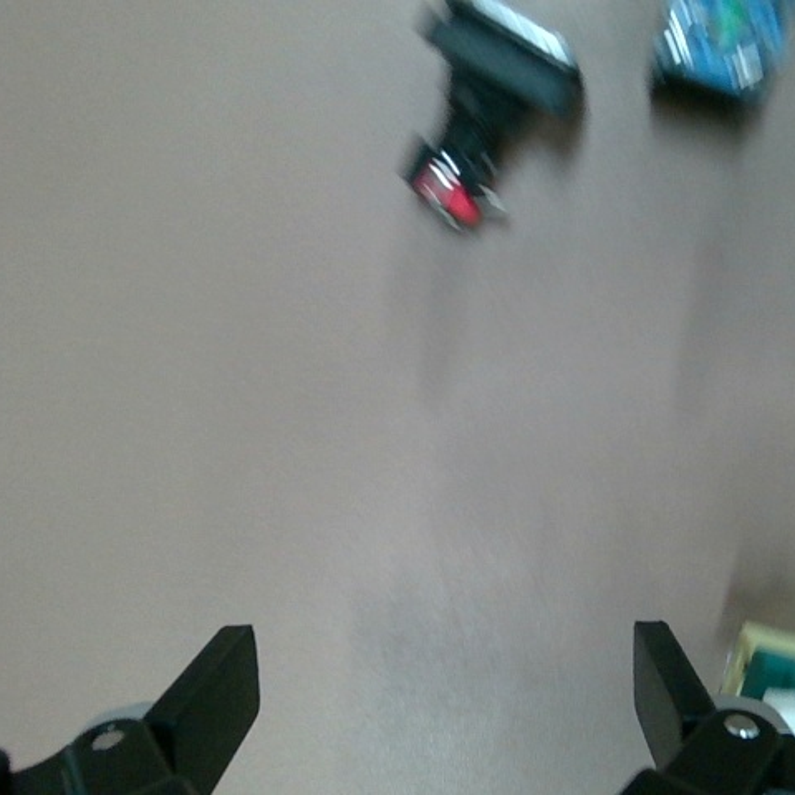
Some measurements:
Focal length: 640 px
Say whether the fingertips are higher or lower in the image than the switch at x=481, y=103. lower
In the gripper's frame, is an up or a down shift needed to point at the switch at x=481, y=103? up
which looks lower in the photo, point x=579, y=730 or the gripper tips point x=579, y=730
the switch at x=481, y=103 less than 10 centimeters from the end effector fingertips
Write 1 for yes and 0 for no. 0
